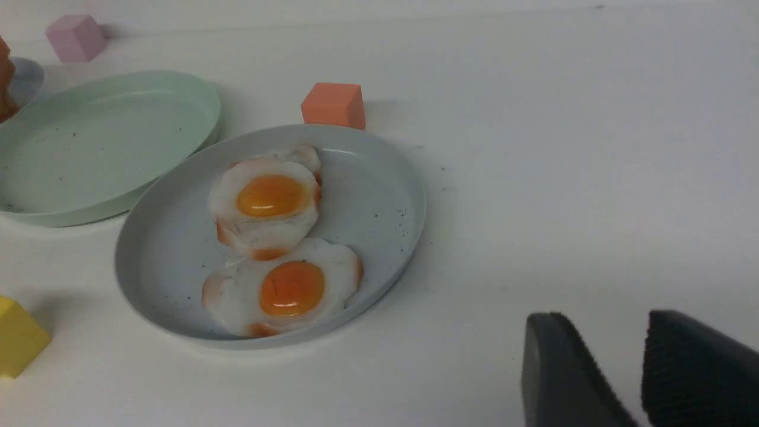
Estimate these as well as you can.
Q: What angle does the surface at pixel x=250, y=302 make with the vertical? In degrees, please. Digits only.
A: 85
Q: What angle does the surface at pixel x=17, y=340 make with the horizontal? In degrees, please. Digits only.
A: 89
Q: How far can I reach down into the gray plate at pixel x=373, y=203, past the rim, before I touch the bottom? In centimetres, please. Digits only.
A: 1.7
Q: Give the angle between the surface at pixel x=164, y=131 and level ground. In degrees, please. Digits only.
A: 0
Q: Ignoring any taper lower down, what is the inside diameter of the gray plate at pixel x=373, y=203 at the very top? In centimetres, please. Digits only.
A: 17.9
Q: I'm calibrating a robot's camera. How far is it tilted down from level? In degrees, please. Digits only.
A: 42
